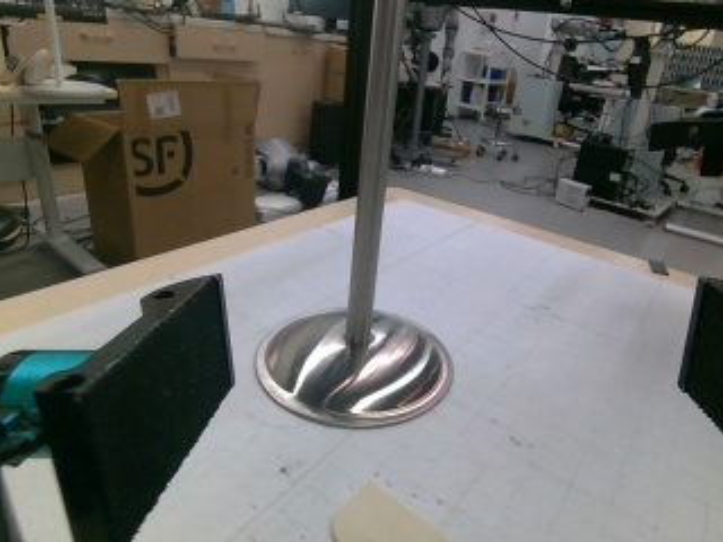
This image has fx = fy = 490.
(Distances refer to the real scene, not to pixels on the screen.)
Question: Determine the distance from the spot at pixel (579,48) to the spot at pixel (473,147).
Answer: approx. 1.55 m

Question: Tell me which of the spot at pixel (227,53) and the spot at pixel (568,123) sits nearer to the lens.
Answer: the spot at pixel (227,53)

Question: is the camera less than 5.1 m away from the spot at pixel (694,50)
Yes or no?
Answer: yes

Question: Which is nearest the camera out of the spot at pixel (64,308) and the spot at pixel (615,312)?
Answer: the spot at pixel (64,308)

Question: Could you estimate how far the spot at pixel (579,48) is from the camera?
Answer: approx. 4.41 m

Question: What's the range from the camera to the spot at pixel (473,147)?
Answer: approx. 4.10 m

